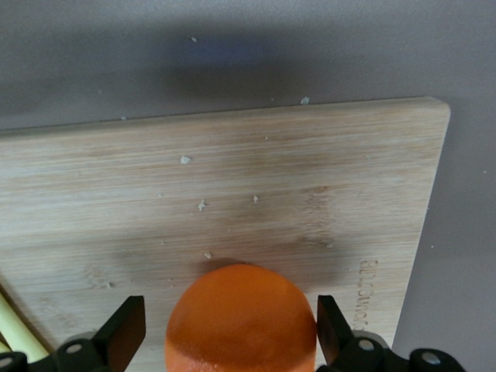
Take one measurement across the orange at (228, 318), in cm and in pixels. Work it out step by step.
True size ≈ 6.8 cm
Opposite edges: (170, 318), (313, 318)
Apparent size = 313 - 170 = 143 px
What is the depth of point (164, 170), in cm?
13.5
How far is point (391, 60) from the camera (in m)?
0.127
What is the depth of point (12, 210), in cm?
14.3
